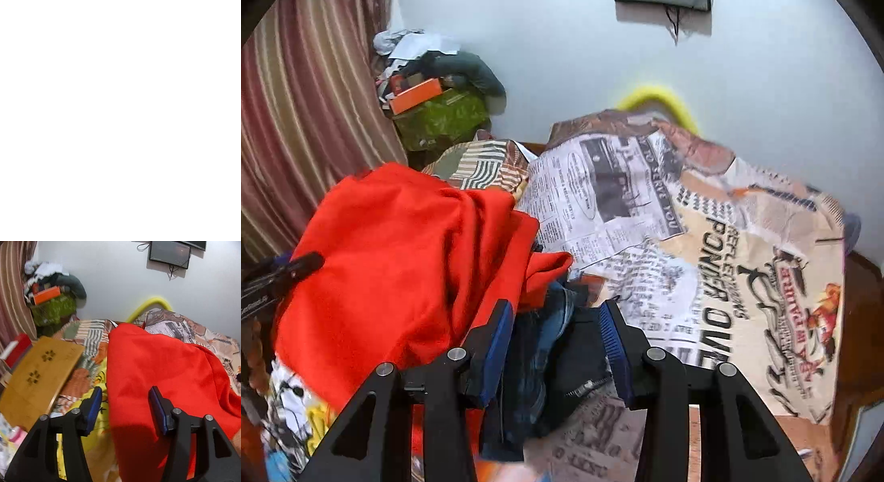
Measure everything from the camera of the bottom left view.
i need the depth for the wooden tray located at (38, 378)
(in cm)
approx. 37.7 cm
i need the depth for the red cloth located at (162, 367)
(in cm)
approx. 12.7 cm
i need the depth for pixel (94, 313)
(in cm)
approx. 131.3 cm
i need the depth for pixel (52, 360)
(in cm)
approx. 43.9 cm
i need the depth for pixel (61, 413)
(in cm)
approx. 33.4 cm
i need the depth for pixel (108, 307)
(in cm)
approx. 123.2 cm
